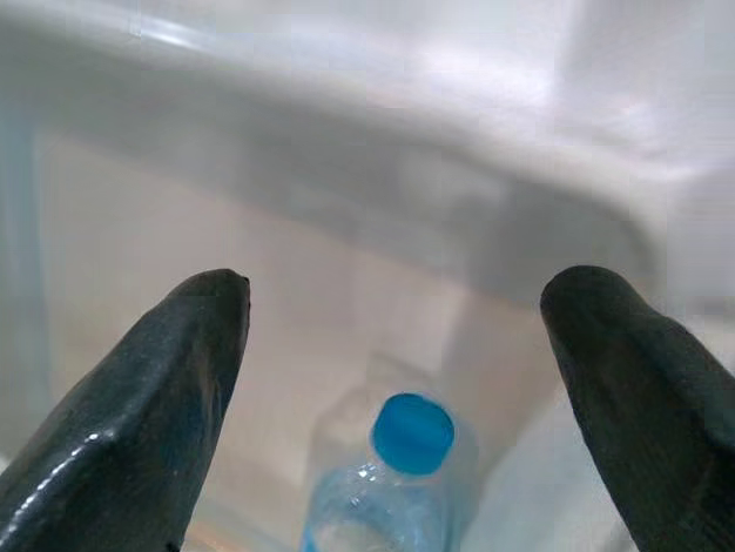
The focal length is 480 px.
- Estimate the distance that separates the surface at <667, 334> and the surface at <605, 187>.
- It's about 5.7 centimetres.
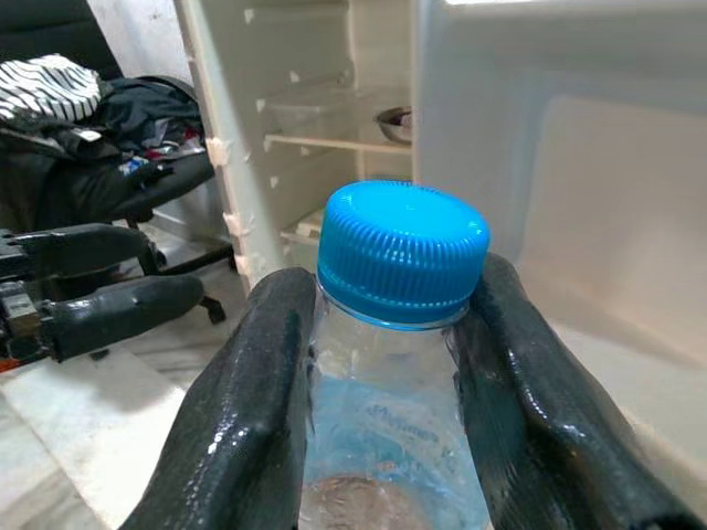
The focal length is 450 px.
- Estimate the distance that separates the surface at <274, 394> and the surface at <473, 250>.
- It's about 3.7 centimetres.
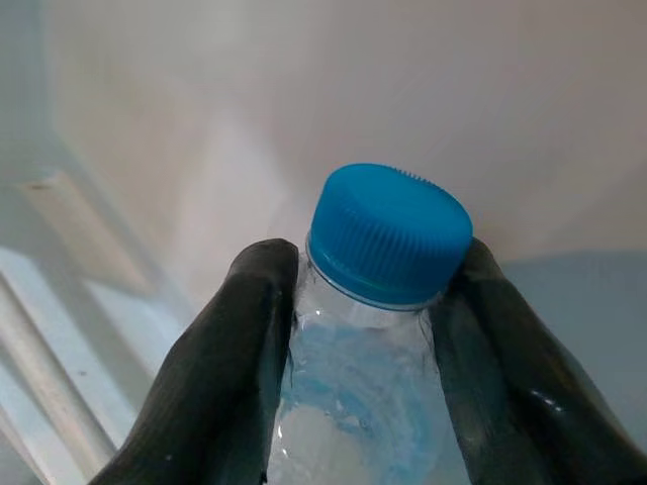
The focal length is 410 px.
- Estimate the distance that separates the blue cap near <388, 243> and the surface at <366, 328>.
- It's about 2.0 centimetres.
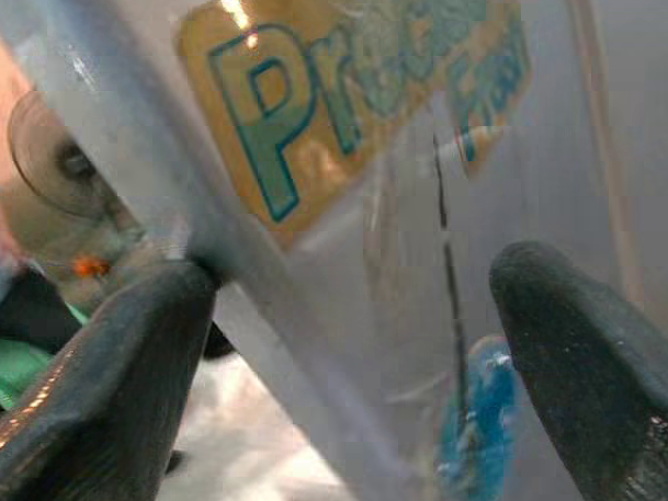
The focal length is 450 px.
- Estimate the distance that separates the yellow sticker near <338, 94> and the surface at <325, 79>.
- It's about 0.5 centimetres.
